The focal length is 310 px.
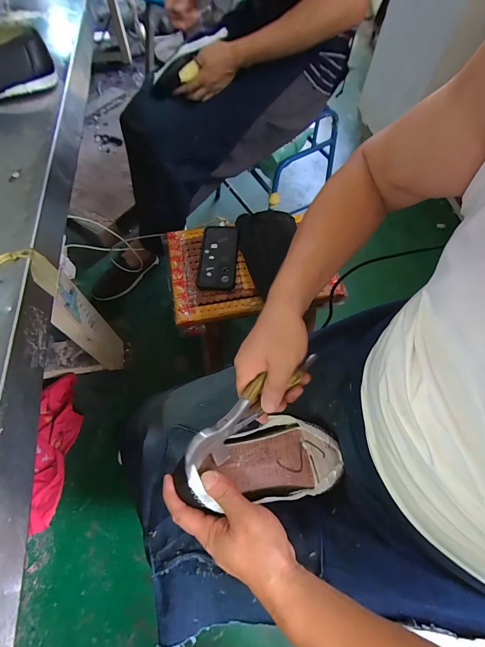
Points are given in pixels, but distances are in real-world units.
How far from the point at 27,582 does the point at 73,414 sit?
0.42 meters

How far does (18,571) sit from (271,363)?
0.946ft

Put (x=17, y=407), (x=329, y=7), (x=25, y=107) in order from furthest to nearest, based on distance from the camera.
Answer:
(x=329, y=7) > (x=25, y=107) > (x=17, y=407)

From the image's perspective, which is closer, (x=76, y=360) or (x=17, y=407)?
(x=17, y=407)

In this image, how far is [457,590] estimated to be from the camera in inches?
11.90

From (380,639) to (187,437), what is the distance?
0.981ft

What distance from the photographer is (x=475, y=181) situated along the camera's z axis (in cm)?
24.3

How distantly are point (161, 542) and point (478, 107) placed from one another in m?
0.57

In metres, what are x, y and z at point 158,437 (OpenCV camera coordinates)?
(-0.131, 0.178, 0.479)

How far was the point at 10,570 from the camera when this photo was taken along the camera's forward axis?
0.26 meters

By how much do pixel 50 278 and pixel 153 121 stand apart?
685 mm

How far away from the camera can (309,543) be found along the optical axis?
14.07 inches

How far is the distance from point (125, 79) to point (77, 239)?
1.66 m

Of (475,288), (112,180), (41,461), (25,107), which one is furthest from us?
(112,180)

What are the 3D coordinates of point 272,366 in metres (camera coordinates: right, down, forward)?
(0.031, 0.045, 0.322)

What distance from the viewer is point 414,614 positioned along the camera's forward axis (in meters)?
0.31

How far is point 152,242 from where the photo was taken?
0.96 meters

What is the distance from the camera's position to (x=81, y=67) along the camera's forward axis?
68.7 centimetres

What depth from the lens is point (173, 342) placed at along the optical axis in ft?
4.36

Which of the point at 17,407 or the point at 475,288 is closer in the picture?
the point at 475,288

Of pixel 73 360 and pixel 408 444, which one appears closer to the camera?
pixel 408 444

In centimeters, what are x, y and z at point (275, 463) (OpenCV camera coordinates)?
(3.9, 16.4, 35.8)

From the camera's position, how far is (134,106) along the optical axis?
832mm
